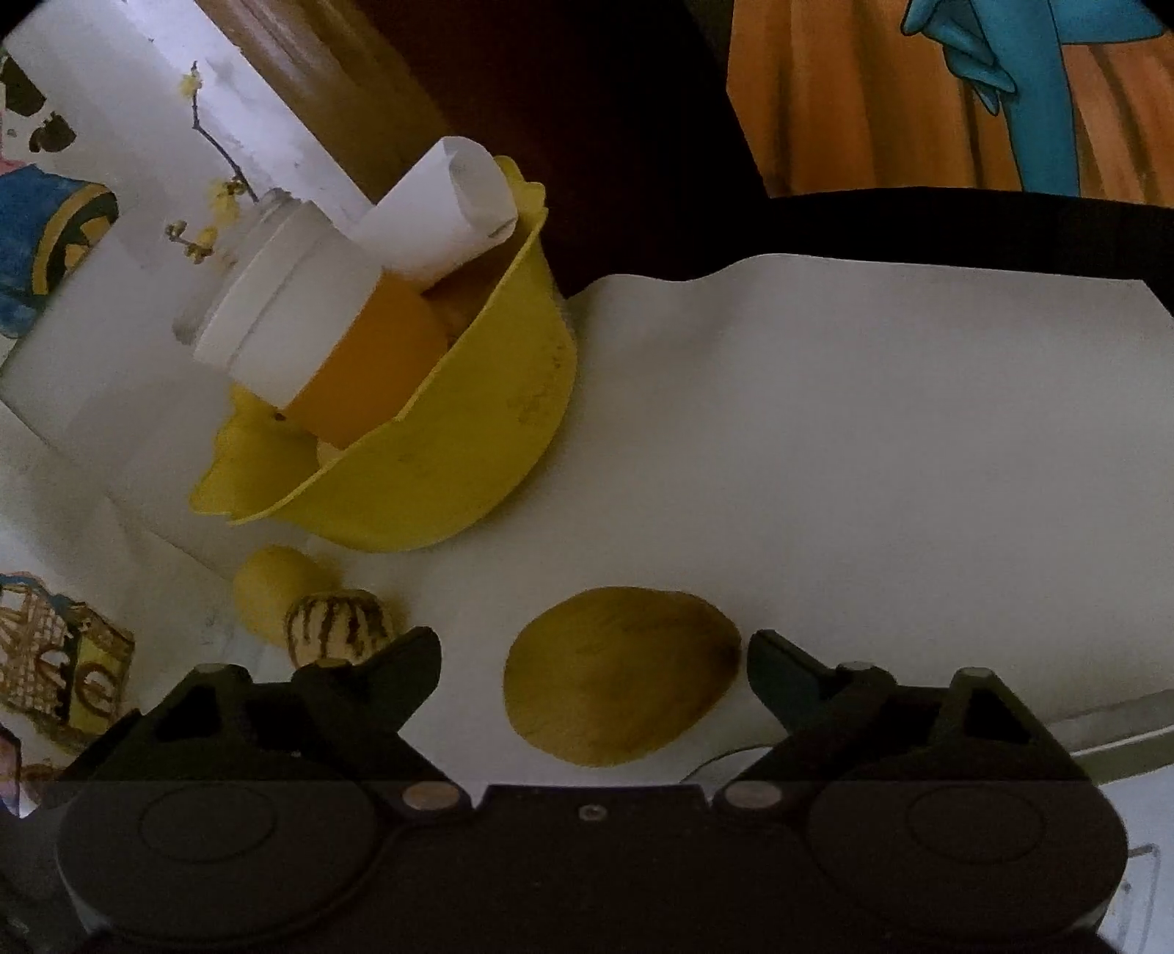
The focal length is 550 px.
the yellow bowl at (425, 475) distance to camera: 19.6 cm.
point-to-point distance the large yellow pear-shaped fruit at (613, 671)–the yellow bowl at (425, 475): 10.3 cm.
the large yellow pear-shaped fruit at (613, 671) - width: 5.0 cm.
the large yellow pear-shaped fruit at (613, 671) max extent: 7.1 cm.
